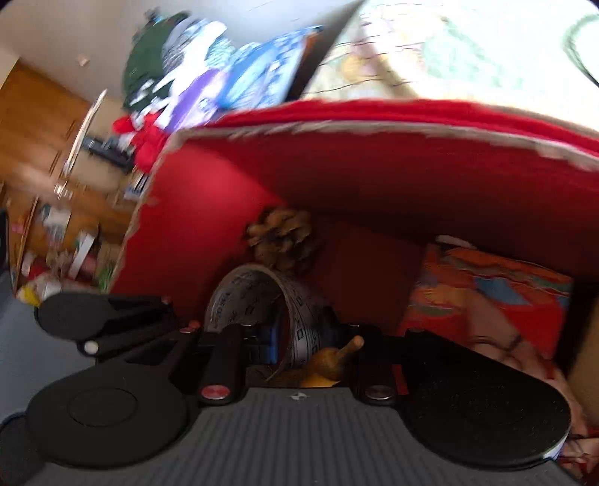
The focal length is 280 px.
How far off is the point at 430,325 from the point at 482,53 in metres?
0.25

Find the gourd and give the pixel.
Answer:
(330,365)

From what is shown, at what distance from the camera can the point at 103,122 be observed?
2.345 feet

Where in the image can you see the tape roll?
[261,303]

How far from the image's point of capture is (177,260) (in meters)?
0.17

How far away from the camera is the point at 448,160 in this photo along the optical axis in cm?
6.6

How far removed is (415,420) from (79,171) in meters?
1.06

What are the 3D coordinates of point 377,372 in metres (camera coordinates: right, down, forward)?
(0.019, 0.033, 0.063)

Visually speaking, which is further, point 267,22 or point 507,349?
point 267,22

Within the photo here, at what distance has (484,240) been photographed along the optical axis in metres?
0.10

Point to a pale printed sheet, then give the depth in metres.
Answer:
[430,56], 0.208 metres

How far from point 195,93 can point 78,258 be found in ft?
4.87

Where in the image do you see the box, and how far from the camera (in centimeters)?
[374, 164], 9.1 centimeters

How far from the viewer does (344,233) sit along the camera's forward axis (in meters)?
0.20

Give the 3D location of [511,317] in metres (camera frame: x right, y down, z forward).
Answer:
(0.088, 0.032, 0.089)

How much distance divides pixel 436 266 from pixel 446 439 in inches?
3.67

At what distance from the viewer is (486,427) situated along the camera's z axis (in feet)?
0.12

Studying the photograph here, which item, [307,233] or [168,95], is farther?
[168,95]

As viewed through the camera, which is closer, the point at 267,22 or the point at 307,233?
the point at 307,233

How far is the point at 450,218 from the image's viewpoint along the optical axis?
0.332ft

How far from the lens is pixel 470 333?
0.09 m
